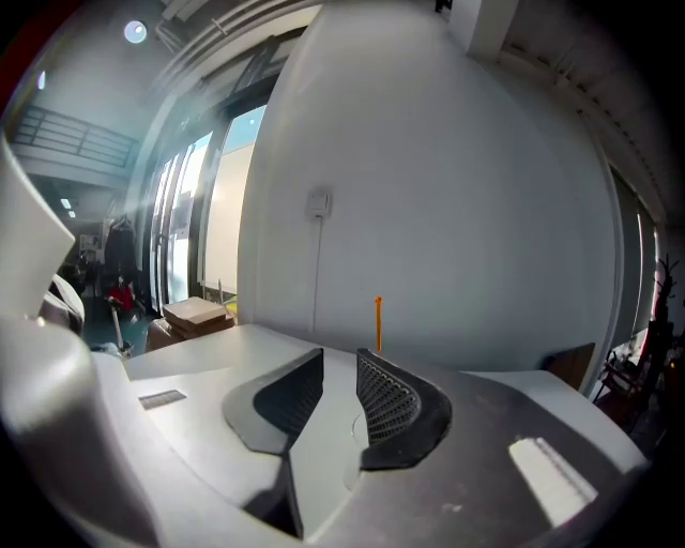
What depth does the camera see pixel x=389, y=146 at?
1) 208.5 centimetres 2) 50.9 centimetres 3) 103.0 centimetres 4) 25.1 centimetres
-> 2) 50.9 centimetres
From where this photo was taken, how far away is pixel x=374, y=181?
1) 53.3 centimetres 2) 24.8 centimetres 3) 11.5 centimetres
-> 1) 53.3 centimetres
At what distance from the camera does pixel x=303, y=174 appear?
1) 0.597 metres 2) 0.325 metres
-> 1) 0.597 metres
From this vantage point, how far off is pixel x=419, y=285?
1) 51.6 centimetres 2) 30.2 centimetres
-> 1) 51.6 centimetres
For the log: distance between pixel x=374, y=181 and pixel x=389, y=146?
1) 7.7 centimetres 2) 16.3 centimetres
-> 2) 16.3 centimetres
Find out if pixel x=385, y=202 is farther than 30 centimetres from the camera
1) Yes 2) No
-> 1) Yes
